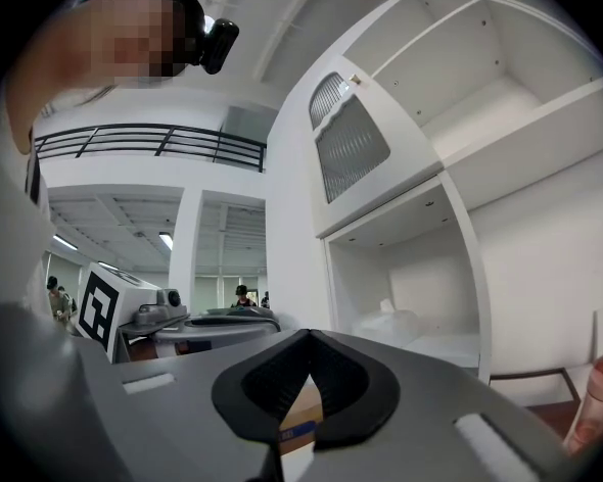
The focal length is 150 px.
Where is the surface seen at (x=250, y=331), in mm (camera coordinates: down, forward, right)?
(76, 116, -44)

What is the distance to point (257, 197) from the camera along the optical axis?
1899 mm

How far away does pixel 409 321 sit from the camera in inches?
8.61

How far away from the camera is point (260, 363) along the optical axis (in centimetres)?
5.6

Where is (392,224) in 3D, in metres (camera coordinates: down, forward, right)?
(-0.036, 0.285, 0.186)

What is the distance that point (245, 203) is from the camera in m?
1.98

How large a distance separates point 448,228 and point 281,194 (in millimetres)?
1328

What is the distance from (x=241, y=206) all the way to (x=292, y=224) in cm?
119.9

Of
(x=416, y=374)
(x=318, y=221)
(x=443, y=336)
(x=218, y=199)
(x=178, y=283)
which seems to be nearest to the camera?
(x=416, y=374)

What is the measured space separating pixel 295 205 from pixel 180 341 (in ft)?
3.59

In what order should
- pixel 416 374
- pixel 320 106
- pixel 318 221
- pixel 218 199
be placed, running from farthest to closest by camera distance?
pixel 218 199 → pixel 320 106 → pixel 318 221 → pixel 416 374

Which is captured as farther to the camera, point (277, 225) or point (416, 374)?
point (277, 225)

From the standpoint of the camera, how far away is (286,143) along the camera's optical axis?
1450 millimetres

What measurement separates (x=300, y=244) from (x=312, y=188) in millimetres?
615

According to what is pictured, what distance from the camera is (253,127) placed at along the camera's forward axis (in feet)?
9.63

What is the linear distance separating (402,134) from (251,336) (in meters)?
0.33

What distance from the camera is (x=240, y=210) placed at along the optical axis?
2353 mm

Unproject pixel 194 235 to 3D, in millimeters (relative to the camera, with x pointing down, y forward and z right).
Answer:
(-68, 1425, -1093)

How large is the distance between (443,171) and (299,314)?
1022 mm

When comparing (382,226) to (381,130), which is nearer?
(381,130)

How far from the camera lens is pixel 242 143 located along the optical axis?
2342 millimetres

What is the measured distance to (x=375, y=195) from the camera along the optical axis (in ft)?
0.78

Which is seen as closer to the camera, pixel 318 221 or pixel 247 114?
pixel 318 221
